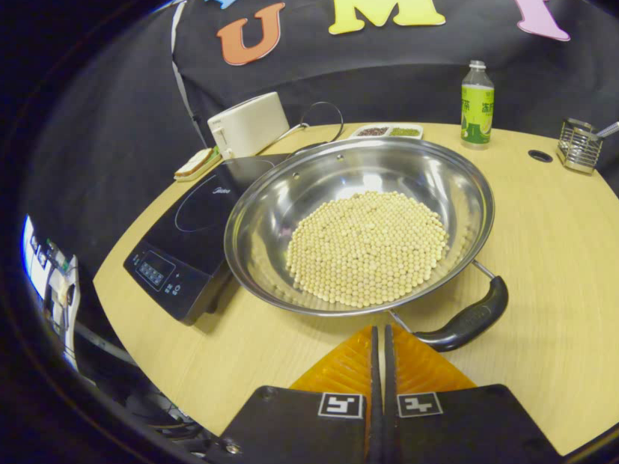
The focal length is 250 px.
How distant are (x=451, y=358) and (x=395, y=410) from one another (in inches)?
5.02

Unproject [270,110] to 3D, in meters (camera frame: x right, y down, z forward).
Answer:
(-0.137, -0.389, 0.607)

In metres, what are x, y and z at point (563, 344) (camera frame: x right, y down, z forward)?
(0.205, 0.115, 0.091)

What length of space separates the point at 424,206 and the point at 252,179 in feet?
0.89

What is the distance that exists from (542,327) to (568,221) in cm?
18.4

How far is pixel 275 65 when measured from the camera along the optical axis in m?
0.65

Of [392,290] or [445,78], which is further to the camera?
[445,78]

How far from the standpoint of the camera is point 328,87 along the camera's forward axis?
662 millimetres

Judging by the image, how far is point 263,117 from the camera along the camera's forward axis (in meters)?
0.59

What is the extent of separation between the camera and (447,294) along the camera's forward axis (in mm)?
186

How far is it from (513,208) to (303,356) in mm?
320

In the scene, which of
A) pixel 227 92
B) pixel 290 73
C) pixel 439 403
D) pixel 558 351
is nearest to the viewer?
pixel 439 403

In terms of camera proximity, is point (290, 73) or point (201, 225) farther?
point (290, 73)

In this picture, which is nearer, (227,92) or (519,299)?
(519,299)

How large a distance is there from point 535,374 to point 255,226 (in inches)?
13.18

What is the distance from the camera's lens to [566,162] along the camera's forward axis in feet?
0.74

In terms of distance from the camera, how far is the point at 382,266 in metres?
0.23

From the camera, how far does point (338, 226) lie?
29.2cm

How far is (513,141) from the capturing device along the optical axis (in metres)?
0.35

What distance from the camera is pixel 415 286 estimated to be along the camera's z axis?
0.20 metres

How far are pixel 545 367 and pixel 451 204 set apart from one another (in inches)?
8.72

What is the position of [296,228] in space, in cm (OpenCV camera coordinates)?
(-1.8, -0.5, 31.4)

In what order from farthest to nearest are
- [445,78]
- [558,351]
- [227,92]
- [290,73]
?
1. [227,92]
2. [290,73]
3. [445,78]
4. [558,351]
